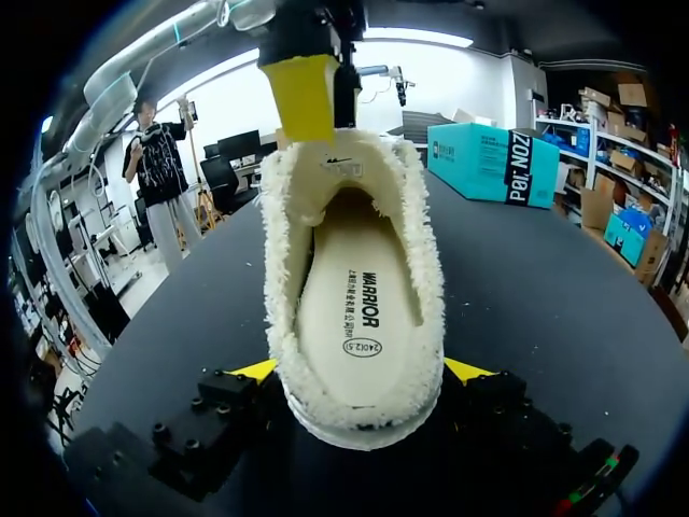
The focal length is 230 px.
[request] What's the grasp width for the shoe? Tell me briefly.
[reply] About 0.068 meters, judging by the image.
[request] Compare the shoe with the tongue: which one is closer to the camera? Answer in a sentence.
[reply] The shoe sits closer.
[request] Can you tell how far the insole is from the camera? Tell me briefly.
[reply] Close to 0.106 meters.
